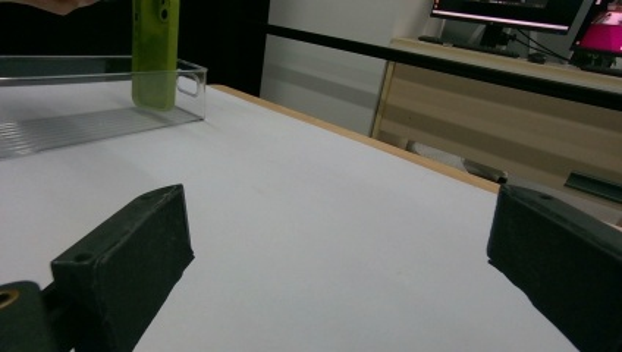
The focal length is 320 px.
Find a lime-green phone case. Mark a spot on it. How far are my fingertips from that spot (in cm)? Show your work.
Where the fingertips would meet: pixel (335, 194), depth ~ 11.2 cm
Lime-green phone case: pixel (156, 97), depth ~ 39.9 cm
Forward = object depth - fingertip depth = 39.9 - 11.2 = 28.7 cm
Right of the fingertips ~ -20.3 cm
Down from the fingertips ~ -10.5 cm
Total distance = sqrt(forward**2 + right**2 + down**2) = sqrt(28.7**2 + (-20.3)**2 + (-10.5)**2) = 36.7 cm
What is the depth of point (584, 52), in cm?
133.6
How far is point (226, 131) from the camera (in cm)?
44.2
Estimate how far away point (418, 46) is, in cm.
134.0
